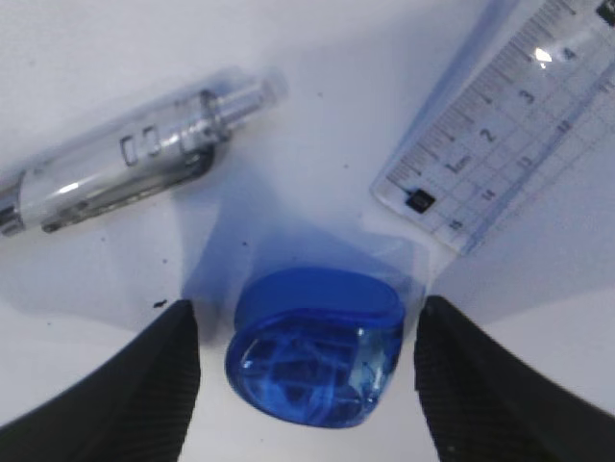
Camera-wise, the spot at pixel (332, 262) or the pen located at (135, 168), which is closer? The pen located at (135, 168), by the look of it.
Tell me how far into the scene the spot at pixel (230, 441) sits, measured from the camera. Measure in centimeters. It's 14.9 cm away.
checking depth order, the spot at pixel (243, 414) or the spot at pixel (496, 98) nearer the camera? The nearer one is the spot at pixel (496, 98).
